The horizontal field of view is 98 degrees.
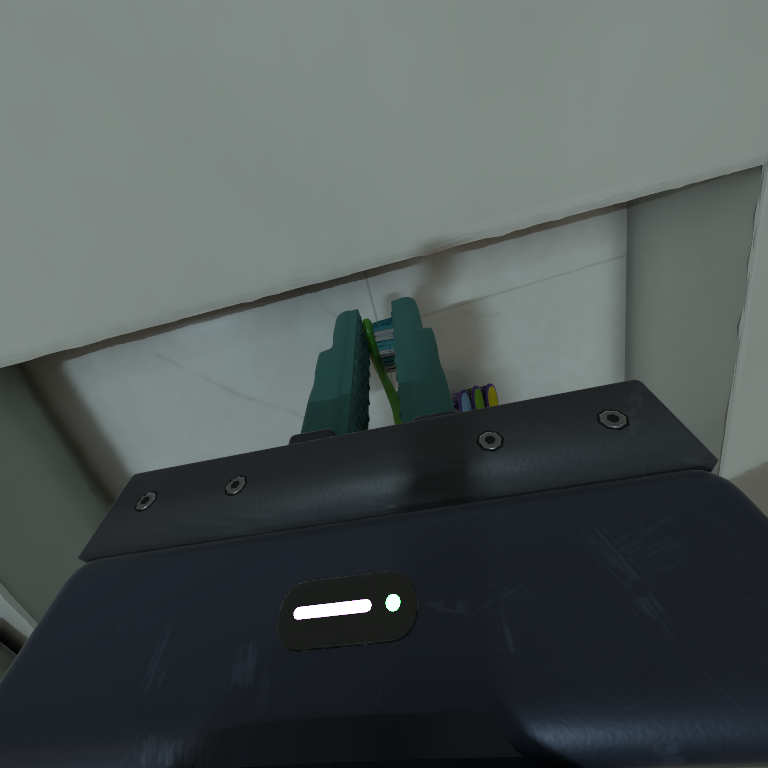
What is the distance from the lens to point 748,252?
250 millimetres

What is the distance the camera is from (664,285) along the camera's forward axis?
31.7 cm

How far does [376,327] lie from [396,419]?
55 millimetres

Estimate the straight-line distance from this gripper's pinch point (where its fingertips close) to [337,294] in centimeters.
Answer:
15.9

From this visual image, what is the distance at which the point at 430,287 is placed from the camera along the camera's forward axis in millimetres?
311

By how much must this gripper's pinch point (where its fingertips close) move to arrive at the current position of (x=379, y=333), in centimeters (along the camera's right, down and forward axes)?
(0.0, 0.5, -0.5)

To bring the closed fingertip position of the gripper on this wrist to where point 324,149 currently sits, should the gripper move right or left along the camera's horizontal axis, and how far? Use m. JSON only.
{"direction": "left", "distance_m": 0.029}

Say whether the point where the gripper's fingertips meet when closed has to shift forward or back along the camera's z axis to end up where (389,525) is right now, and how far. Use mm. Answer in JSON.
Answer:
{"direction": "back", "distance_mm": 99}

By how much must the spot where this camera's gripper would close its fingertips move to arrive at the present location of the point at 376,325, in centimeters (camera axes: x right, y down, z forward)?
(-0.1, 0.2, -0.4)

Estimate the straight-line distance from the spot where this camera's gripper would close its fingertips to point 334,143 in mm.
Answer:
102

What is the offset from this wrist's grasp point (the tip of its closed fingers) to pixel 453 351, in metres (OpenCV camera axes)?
(0.073, -0.006, 0.185)

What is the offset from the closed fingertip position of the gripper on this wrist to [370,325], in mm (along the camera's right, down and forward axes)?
(-4, 2, -7)

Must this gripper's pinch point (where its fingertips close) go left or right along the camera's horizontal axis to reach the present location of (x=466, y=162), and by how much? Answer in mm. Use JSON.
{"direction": "right", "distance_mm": 48}

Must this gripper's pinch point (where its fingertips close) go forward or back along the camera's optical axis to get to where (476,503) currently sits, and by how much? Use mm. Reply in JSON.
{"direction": "back", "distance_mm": 98}

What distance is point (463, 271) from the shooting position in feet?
1.027

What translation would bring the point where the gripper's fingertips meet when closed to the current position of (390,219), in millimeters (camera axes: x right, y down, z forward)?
(6, -66, 37)

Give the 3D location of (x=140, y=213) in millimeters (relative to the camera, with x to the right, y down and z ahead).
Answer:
(-119, -84, 162)

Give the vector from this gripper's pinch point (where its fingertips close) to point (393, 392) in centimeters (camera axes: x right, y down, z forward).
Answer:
(0.7, 3.2, 1.8)
